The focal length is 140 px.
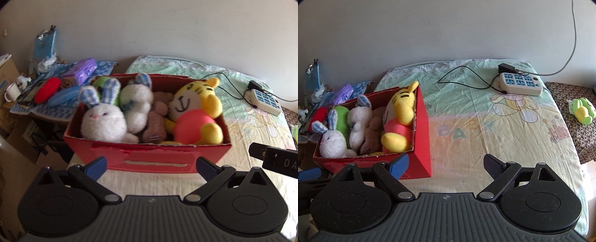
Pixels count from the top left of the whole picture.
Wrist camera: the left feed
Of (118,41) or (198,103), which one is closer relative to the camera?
(198,103)

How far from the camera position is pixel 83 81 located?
0.53 m

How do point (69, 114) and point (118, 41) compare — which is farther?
point (118, 41)

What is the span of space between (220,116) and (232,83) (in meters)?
0.41

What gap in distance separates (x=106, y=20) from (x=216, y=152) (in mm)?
746

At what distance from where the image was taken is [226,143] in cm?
20.2

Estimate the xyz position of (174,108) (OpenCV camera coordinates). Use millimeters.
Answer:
(44, -32, 288)

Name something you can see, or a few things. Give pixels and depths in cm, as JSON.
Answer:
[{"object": "brown toy", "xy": [156, 126], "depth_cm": 26.8}, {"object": "tiger", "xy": [196, 115], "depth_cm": 24.7}, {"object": "red box", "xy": [149, 158], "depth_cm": 23.3}]

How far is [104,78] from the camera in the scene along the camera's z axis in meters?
0.28

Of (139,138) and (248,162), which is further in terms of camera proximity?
(248,162)

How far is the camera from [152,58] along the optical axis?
2.077ft

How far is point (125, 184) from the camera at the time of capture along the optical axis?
0.28 meters

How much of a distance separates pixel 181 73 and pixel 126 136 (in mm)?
433

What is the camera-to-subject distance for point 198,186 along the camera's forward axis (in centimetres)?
27.8

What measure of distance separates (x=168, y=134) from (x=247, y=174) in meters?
0.22

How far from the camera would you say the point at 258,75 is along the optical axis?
580mm

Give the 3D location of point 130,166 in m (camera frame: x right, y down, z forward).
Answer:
(-0.046, 0.086, 0.271)

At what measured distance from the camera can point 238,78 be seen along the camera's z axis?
56.1cm
